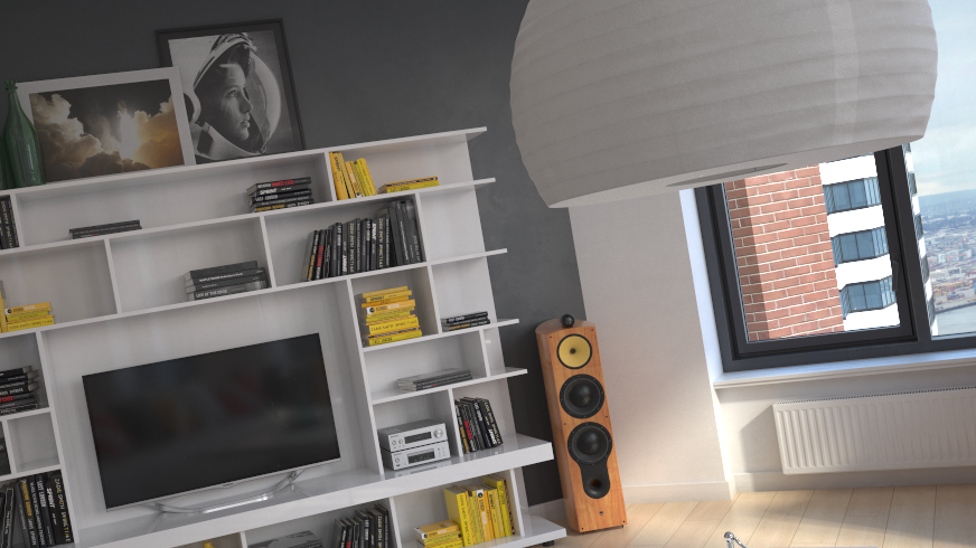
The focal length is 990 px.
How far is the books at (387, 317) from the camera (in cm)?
484.7
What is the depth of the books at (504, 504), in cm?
490.3
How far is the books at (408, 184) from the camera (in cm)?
486.8
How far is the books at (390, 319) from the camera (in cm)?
486.9
